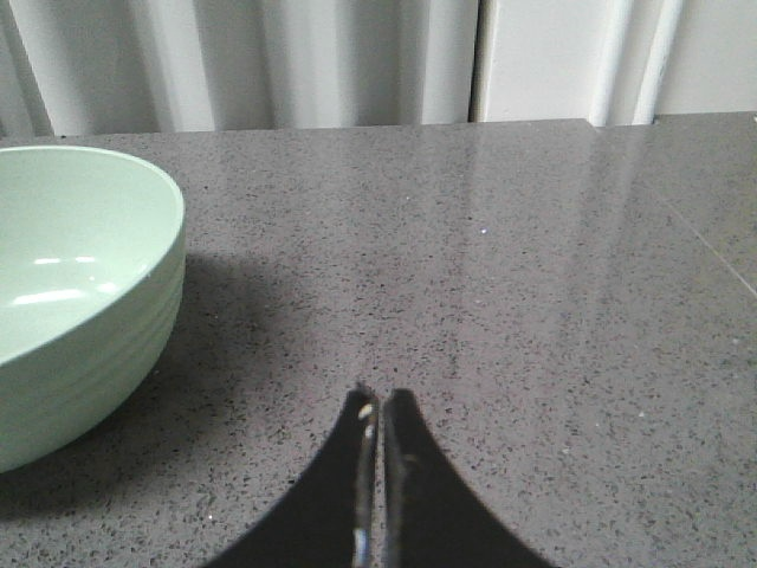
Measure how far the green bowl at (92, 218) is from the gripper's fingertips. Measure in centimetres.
Distance is 29 centimetres.

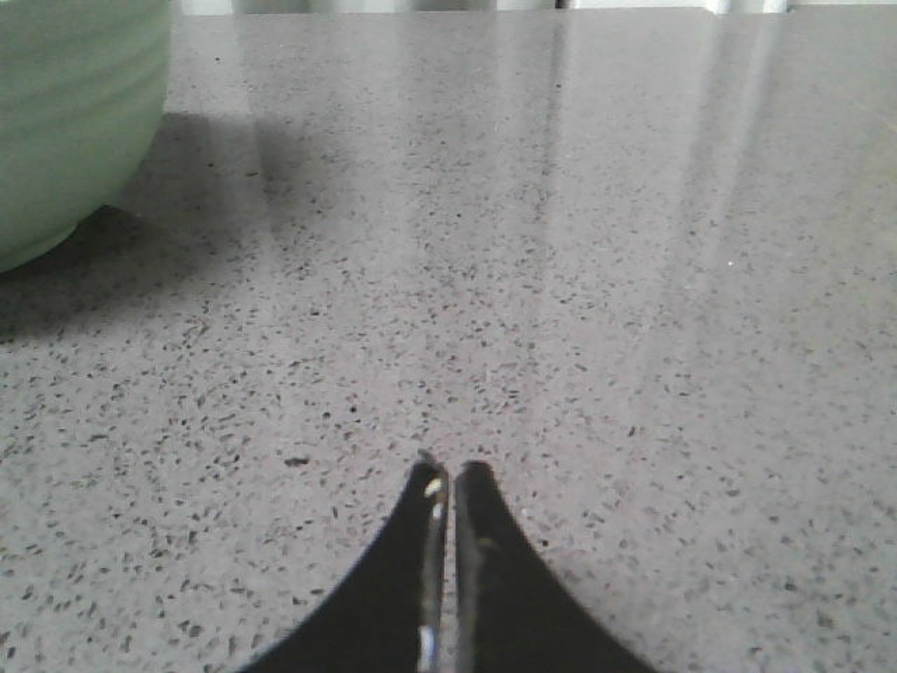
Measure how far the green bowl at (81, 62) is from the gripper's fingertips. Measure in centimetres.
Distance is 17 centimetres.

